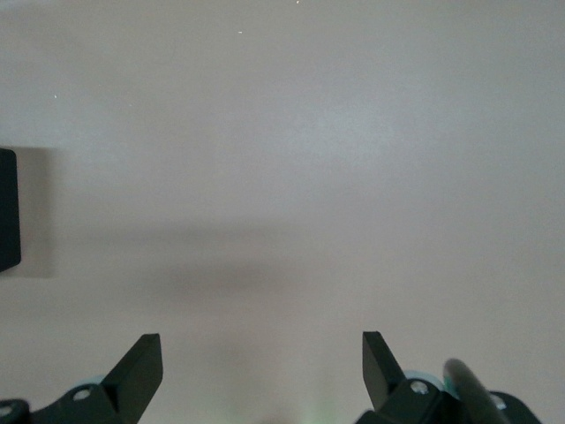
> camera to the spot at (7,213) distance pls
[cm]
about 62.8 centimeters
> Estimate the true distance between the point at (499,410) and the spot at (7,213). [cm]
about 78.6 centimeters
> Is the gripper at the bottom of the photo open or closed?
The gripper is open, with its two fingers spread apart.
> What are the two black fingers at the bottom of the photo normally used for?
They are used to grasp and hold objects.
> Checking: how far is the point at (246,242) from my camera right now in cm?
about 65.7 centimeters
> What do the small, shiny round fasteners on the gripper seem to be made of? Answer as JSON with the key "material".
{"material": "metal"}
